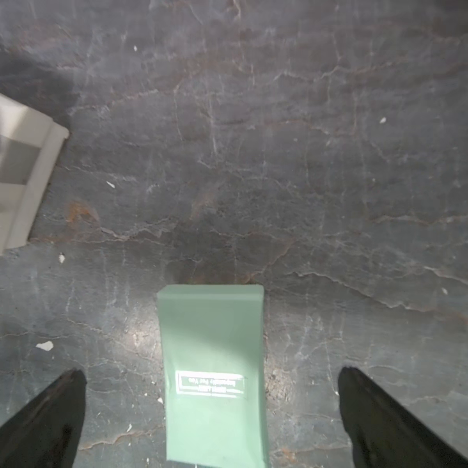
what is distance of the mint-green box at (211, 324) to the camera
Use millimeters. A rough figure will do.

117

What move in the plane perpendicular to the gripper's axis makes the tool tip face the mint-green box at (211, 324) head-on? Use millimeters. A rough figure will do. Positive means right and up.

[-2, +1]

